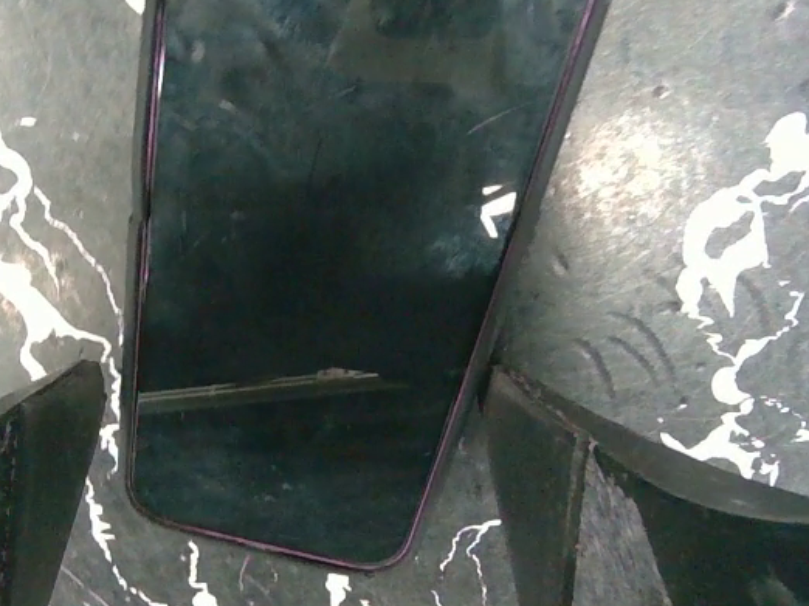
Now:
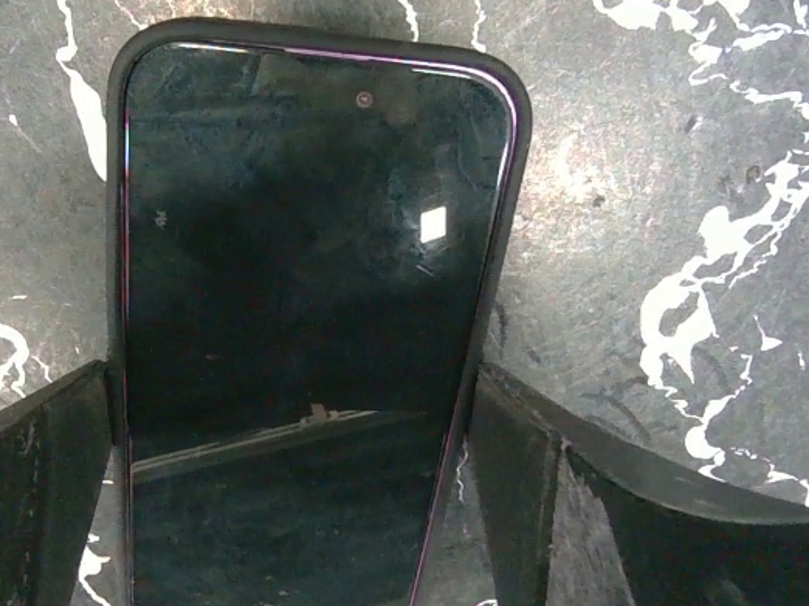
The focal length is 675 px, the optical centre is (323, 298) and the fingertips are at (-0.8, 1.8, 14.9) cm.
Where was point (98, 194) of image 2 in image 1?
[119, 13]
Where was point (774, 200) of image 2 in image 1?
out of view
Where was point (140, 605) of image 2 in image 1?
[138, 480]
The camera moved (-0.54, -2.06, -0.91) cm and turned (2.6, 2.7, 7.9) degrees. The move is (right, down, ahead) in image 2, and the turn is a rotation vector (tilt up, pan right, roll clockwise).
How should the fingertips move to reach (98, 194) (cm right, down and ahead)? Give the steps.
Match in image 1: (119, 13)
Lens distortion: small
With the camera's turn undone = (119, 13) rotated by (-2.6, -2.7, -7.9) degrees = (52, 77)
Parallax in y = 77 - 194 = -117 px
Pixels from centre = 77 - 298 = -221 px
Depth = (focal length * move down - pixels from centre * move ahead) / parallax = (675 * (-2.06) - (-221) * (-0.91)) / (-117) = (-1390.5 - 201.11) / (-117) = -1591.61 / (-117) = 13.6 cm
Right of the camera = (x - centre x) * depth / focal length = (98 - 323) * 13.6 / 675 = -4.5 cm
Down from the camera = (y - centre y) * depth / focal length = (194 - 298) * 13.6 / 675 = -2.1 cm
Offset = (right, down, depth) - fingertips = (-4.5, -2.1, 13.6) - (-0.8, 1.8, 14.9) = (-3.7, -3.9, -1.3) cm
Between the fingers? no
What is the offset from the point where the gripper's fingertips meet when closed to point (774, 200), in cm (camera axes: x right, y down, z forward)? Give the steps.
Match in image 1: out of view, so can't triangulate
Depth: about 13.6 cm
Right of the camera = (x - centre x) * depth / focal length = (774 - 323) * 13.6 / 675 = 9.1 cm
Down from the camera = (y - centre y) * depth / focal length = (200 - 298) * 13.6 / 675 = -2.0 cm
Offset = (right, down, depth) - fingertips = (9.1, -2.0, 13.6) - (-0.8, 1.8, 14.9) = (9.9, -3.8, -1.3) cm
Between the fingers? no
